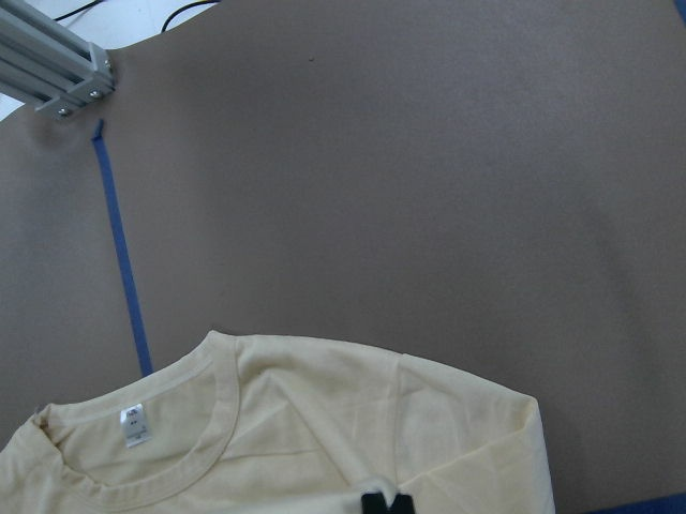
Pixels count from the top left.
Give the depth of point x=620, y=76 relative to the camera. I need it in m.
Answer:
0.282
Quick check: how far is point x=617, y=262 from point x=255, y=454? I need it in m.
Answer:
0.247
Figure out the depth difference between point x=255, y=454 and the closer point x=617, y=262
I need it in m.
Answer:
0.049
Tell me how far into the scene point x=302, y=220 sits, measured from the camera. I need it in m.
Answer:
0.333
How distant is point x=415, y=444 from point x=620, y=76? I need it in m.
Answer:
0.243
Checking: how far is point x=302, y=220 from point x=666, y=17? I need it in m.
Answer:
0.244
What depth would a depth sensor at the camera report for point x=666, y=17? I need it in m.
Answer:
0.278
